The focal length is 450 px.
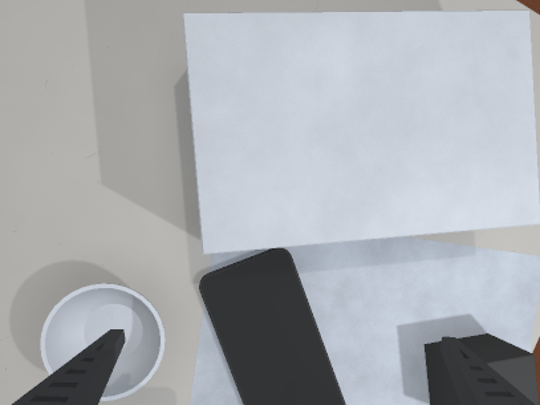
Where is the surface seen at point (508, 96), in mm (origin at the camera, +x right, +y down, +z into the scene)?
(159, -70, 293)

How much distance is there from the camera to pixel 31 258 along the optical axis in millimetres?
344

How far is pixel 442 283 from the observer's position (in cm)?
38.0

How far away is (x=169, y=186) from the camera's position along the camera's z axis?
35.6 cm

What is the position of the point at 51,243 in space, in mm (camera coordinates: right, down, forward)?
(-165, 32, 346)

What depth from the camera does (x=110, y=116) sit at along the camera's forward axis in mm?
353

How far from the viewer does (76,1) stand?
0.352 metres

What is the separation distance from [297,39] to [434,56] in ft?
0.293

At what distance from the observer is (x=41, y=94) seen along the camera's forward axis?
0.348m

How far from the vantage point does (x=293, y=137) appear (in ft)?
0.906

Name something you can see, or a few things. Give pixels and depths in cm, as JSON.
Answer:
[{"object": "phone", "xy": [275, 351], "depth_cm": 35.4}, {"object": "bowl", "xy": [97, 318], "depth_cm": 34.4}, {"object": "box", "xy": [360, 125], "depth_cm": 28.1}]

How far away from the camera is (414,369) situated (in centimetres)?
37.5
